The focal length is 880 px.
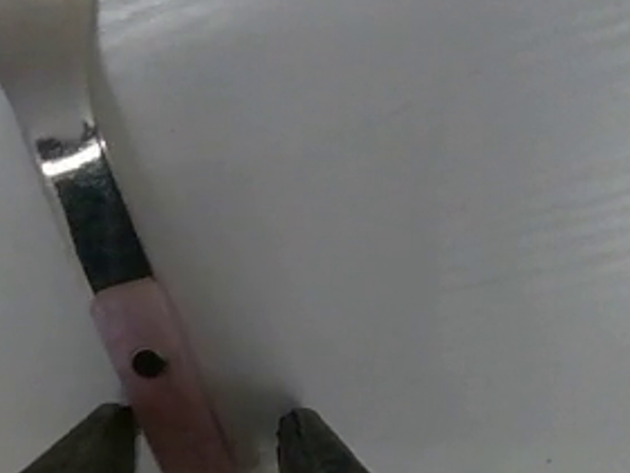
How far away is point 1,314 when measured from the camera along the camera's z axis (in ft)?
0.461

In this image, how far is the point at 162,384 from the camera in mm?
140

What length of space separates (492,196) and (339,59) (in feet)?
0.100

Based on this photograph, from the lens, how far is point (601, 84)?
0.129m

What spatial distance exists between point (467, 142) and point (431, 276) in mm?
22

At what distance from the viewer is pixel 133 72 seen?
0.420 feet

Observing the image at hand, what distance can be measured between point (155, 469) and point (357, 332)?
0.045m

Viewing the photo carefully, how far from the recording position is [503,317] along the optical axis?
0.463 ft

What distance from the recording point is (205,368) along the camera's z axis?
145 mm

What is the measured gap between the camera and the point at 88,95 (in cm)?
12.8

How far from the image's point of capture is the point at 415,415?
0.484ft

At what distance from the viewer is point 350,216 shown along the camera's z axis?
0.136m

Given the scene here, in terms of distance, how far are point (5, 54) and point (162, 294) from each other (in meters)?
0.042

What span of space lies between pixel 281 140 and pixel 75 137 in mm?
31

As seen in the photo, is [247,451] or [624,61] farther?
[247,451]

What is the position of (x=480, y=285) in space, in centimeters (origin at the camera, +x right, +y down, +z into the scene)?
(2.6, 0.8, 13.9)

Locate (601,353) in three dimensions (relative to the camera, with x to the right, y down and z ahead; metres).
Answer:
(0.046, 0.019, 0.143)

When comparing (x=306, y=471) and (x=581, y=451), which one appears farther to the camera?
(x=581, y=451)

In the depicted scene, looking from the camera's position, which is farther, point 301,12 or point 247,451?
point 247,451

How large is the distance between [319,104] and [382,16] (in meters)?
0.015

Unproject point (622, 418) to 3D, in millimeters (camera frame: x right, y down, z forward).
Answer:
(51, 30, 147)
